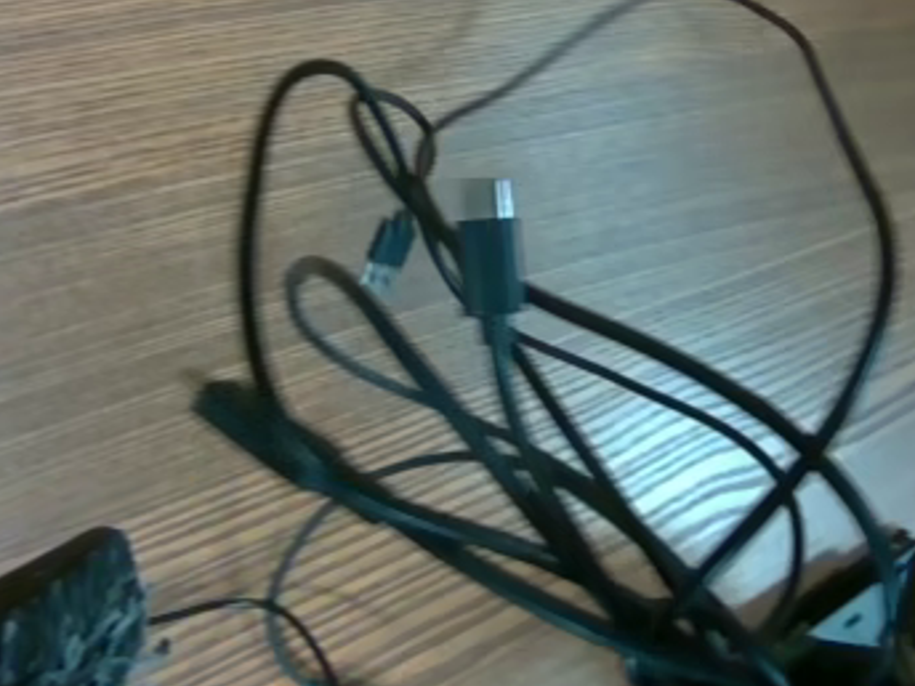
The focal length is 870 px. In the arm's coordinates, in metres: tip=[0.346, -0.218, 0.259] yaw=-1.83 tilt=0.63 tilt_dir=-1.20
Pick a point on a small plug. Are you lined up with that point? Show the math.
Small plug: at (397, 232)
Going straight down, the gripper lands at: (162, 300)
Error right in the picture ≈ 0.097 m
Error up in the picture ≈ 0.024 m
Picture right, in the arm's axes = (cos(yaw), sin(yaw)) = (cos(-1.83), sin(-1.83)) = (-0.256, -0.967)
Picture up, in the arm's axes = (-sin(yaw), cos(yaw)) = (0.967, -0.256)
Move = error right × picture right + error up × picture up = 0.097 × (-0.256, -0.967) + 0.024 × (0.967, -0.256) = (-0.002, -0.100) m
Target = tip + move = (0.346, -0.218) + (-0.002, -0.100) = (0.344, -0.318) m
Length of the move = √((-0.002)² + (-0.100)²) = 0.100 m
Lined up (within 0.02 m)? 0.100 ≥ 0.02, so no
